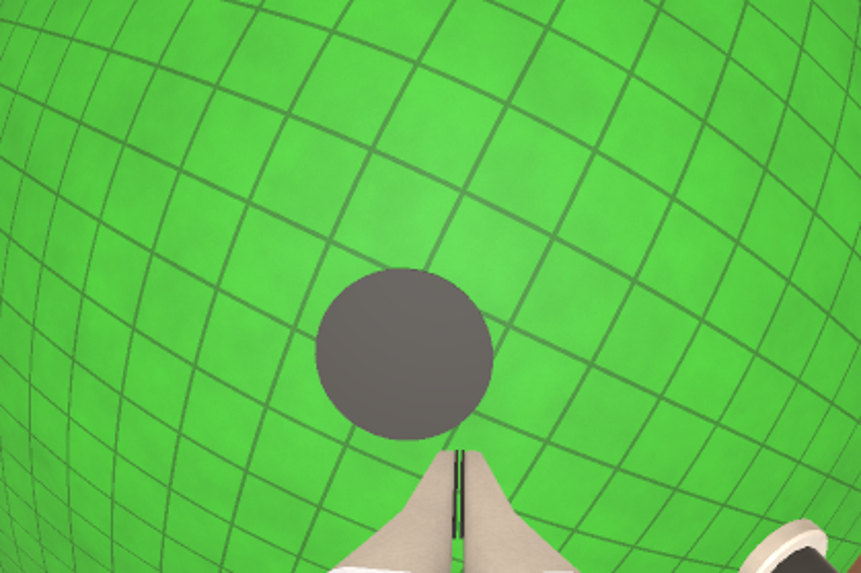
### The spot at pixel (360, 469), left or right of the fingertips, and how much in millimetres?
Left: 57 mm.

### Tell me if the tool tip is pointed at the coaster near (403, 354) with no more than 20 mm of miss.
No.

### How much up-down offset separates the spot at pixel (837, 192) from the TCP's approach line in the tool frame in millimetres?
Up: 84 mm.

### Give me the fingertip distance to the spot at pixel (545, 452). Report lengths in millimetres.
138 mm.

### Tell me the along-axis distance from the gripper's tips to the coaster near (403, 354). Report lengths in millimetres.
106 mm.

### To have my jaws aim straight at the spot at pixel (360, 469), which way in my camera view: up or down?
Down.

